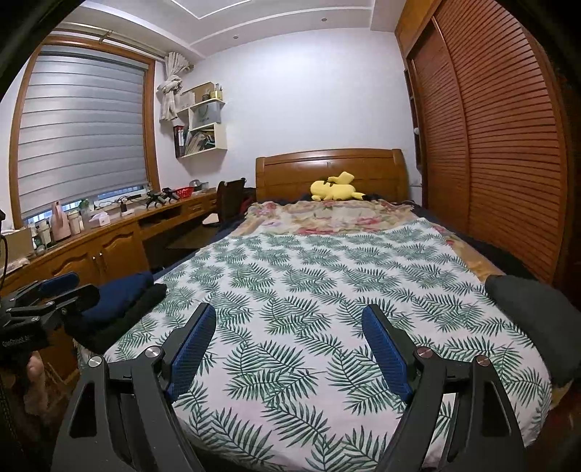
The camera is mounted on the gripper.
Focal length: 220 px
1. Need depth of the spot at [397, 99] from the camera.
1.58 metres.
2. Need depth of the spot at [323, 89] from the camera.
1.72 metres.
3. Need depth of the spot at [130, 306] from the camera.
0.52 metres.
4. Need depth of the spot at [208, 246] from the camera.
1.12 metres.
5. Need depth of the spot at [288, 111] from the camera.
1.85 metres.
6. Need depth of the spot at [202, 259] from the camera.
0.93 metres.
